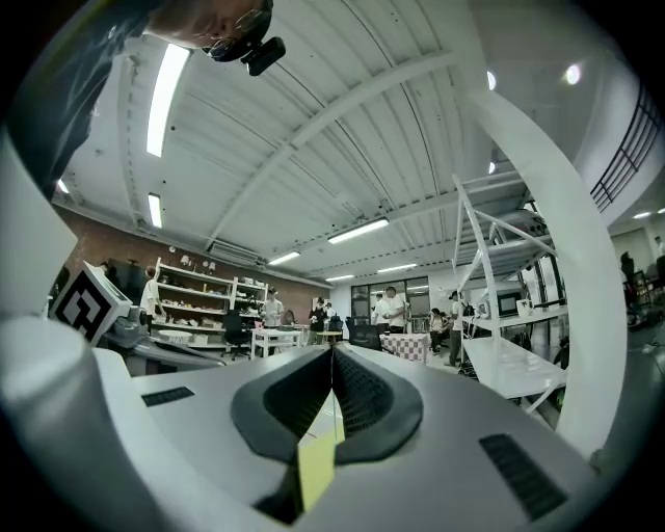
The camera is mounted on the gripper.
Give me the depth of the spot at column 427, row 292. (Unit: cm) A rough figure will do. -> Estimated at 472 centimeters.
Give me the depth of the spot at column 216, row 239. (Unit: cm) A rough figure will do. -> Estimated at 334 centimeters.
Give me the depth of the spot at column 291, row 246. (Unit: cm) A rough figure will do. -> Estimated at 409 centimeters.
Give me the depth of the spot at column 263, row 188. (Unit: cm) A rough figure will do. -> Estimated at 215 centimeters.
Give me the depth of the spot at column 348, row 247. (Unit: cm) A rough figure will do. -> Estimated at 417 centimeters.
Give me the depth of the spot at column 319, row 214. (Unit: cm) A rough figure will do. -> Estimated at 280 centimeters.
